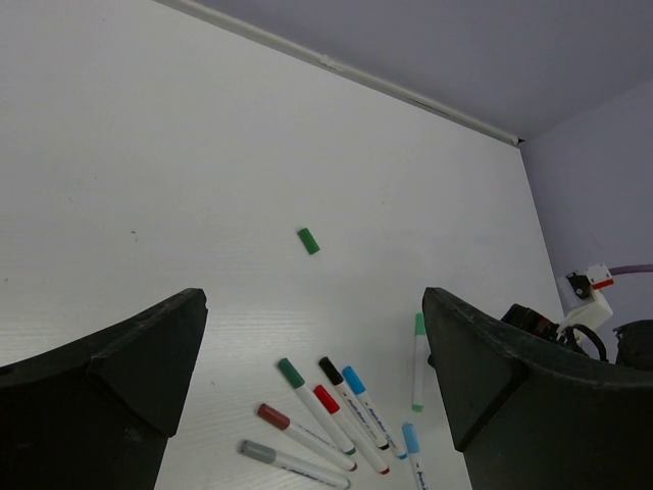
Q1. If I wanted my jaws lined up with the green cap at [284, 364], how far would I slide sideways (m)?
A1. 0.038m to the left

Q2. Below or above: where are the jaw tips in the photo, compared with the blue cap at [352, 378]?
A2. Above

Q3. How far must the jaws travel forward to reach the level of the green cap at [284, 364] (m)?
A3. Roughly 0.077m

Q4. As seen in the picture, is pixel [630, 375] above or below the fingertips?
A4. Below

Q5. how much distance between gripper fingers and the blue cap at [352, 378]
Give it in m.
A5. Roughly 0.308m

